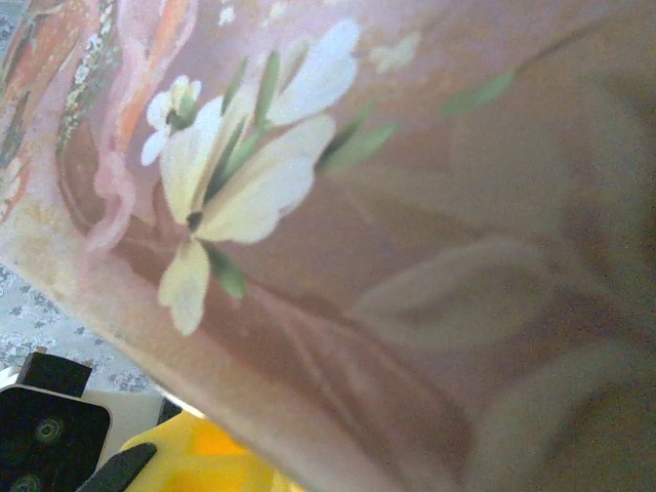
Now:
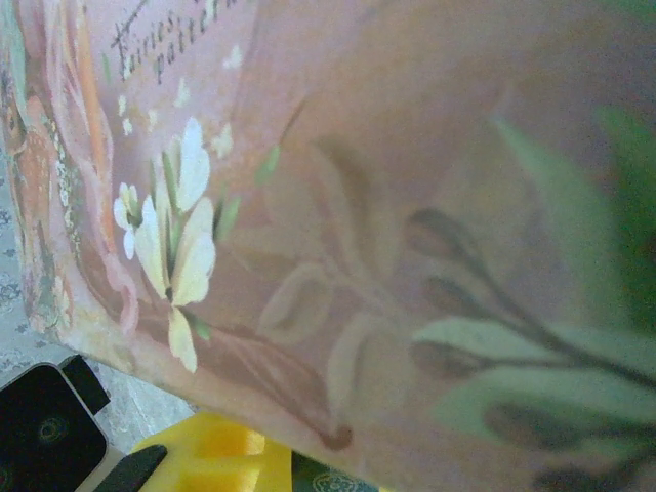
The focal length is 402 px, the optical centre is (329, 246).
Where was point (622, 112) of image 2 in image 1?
out of view
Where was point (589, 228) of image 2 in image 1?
out of view
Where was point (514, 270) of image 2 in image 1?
out of view
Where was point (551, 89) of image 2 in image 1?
out of view
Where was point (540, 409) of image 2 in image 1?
out of view
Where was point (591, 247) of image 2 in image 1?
out of view
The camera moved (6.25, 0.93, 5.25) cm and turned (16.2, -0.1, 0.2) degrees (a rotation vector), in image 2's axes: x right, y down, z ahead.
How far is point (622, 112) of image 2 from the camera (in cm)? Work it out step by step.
Same point in image 1: out of view, so can't triangulate
Depth by eye ~ 3.9 cm
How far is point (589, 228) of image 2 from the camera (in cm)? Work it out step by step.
Same point in image 1: out of view, so can't triangulate
Depth by eye ~ 4.1 cm
